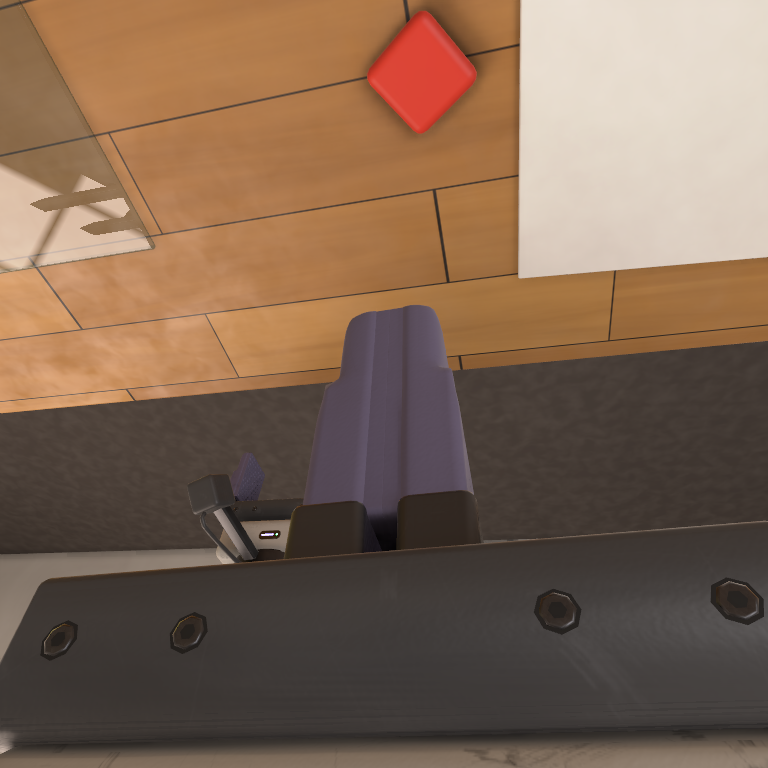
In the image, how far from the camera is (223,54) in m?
0.343

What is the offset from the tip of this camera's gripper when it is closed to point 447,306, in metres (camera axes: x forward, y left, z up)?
(0.330, -0.049, 0.063)

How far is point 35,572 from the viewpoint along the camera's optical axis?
2.453 m

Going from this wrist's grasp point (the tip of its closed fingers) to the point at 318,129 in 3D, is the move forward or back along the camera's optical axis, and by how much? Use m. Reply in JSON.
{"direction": "forward", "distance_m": 0.238}

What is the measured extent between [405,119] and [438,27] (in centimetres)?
5.3

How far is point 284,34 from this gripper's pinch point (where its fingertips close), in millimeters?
299

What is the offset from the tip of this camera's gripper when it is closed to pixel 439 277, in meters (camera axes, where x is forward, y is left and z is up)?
(0.311, -0.040, 0.084)

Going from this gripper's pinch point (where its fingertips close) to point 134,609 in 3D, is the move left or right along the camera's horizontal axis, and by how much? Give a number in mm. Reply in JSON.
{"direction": "left", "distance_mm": 37}

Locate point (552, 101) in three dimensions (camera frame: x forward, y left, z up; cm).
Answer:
(34.2, -10.6, 17.8)

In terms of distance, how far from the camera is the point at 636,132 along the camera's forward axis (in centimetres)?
35.0

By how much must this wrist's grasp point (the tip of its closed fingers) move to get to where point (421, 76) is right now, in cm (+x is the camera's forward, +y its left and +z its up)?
(19.8, -1.7, 18.3)

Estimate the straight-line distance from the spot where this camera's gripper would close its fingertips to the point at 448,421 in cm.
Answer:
4.3

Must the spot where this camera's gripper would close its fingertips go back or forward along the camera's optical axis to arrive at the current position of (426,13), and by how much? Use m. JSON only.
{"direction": "forward", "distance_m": 0.179}

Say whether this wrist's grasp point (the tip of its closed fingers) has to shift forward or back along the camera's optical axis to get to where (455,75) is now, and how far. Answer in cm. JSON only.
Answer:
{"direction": "forward", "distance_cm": 19.6}

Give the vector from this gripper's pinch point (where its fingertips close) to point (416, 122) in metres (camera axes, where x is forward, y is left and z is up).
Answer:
(0.216, -0.016, 0.165)

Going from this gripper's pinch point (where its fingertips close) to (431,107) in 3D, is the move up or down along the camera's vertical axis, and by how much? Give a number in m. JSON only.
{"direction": "up", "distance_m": 0.171}

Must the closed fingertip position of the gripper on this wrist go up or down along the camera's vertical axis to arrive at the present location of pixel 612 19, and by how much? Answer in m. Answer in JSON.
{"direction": "up", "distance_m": 0.205}

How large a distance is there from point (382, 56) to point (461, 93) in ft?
0.173

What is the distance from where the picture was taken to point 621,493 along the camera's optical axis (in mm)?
1822

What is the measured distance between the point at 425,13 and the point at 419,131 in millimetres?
64
